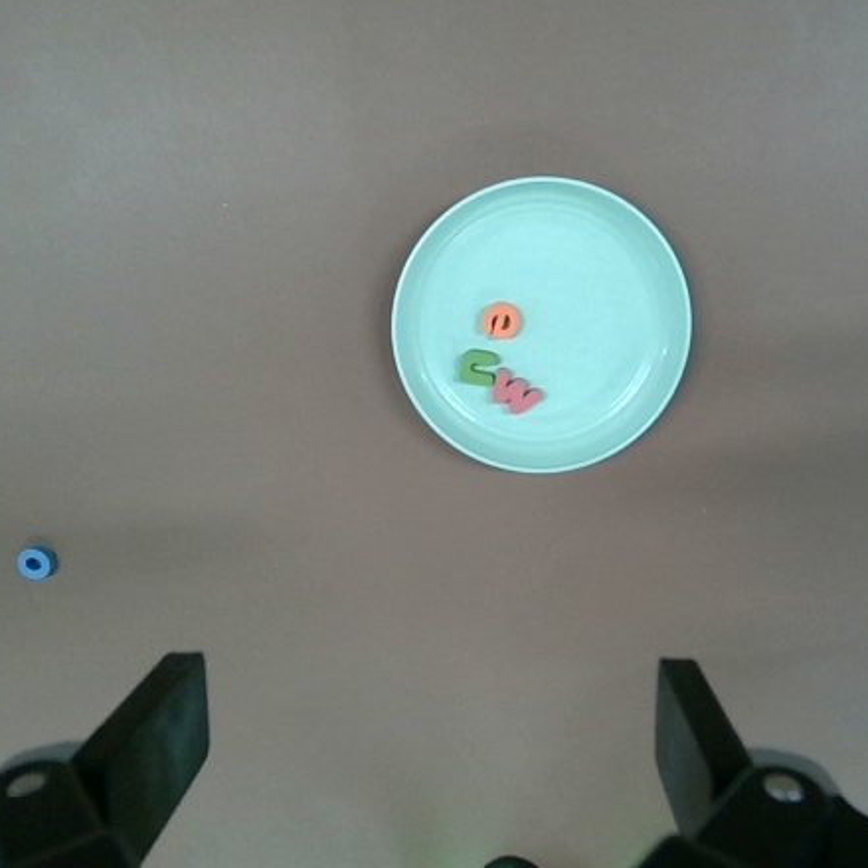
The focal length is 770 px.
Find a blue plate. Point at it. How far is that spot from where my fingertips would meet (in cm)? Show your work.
Where the fingertips would meet: pixel (438, 675), depth: about 16.4 cm
Blue plate: pixel (552, 246), depth: about 51.5 cm
Forward = object depth - fingertip depth = 51.5 - 16.4 = 35.1 cm
Right of the fingertips: about 5.3 cm
Down from the fingertips: about -16.1 cm
Distance = sqrt(forward^2 + right^2 + down^2) = sqrt(35.1^2 + 5.3^2 + (-16.1)^2) = 39.0 cm
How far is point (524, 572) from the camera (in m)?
0.578
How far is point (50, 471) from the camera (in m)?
0.564
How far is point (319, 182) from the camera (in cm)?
51.2
